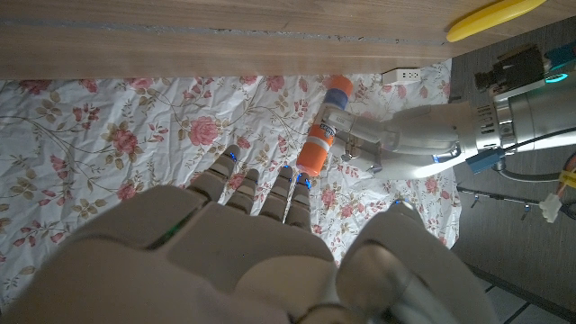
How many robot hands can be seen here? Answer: Two
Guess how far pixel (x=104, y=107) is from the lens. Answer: It's 50.3 centimetres away.
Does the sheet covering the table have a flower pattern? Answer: Yes, it does
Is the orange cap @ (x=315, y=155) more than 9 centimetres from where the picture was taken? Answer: Yes
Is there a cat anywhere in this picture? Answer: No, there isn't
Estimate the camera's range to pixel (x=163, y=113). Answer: Close to 55.2 centimetres.
